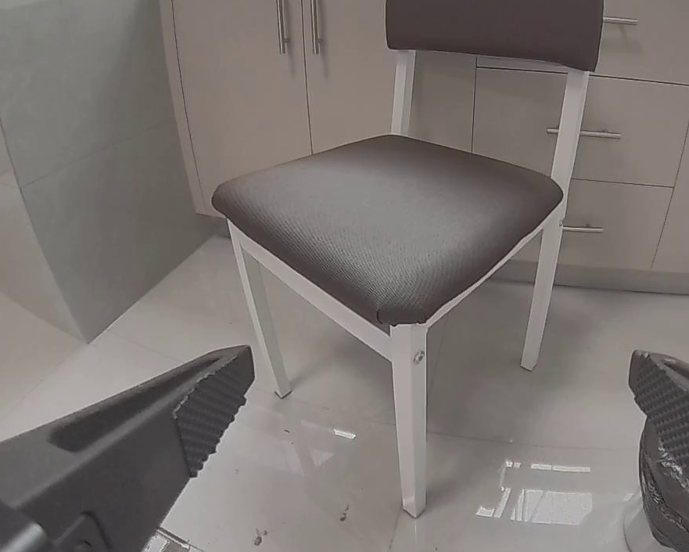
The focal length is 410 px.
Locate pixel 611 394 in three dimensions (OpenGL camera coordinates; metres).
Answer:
(0.501, -0.263, -0.700)

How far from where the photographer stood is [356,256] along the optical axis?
39.8cm

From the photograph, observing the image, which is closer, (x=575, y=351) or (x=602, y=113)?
(x=602, y=113)

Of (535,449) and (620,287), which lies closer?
(535,449)

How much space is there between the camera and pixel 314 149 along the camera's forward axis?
3.065 feet

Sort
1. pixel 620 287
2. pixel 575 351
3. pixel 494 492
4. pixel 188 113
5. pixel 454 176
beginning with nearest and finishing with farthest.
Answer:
pixel 454 176
pixel 494 492
pixel 575 351
pixel 620 287
pixel 188 113

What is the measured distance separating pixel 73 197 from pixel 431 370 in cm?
83.8

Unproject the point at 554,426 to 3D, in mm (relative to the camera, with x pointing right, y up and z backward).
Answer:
(363, -293, -682)

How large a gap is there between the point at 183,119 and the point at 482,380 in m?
0.963

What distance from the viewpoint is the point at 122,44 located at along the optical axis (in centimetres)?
80.2

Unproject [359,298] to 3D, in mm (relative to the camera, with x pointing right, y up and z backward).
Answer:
(13, -20, -369)

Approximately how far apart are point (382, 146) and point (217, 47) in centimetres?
52.8

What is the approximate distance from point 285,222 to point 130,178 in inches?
27.60

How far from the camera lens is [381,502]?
63.9 cm

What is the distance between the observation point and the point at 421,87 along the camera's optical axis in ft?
2.422

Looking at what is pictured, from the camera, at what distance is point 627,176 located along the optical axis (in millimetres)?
685

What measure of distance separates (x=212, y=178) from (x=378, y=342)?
0.865 m

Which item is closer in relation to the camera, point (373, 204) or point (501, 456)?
point (373, 204)

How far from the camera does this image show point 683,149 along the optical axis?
60.2 cm

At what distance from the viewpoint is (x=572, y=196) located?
0.760 meters

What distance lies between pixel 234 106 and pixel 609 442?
1071 mm

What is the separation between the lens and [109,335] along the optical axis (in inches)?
38.32

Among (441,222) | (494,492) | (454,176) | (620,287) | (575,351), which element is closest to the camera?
(441,222)
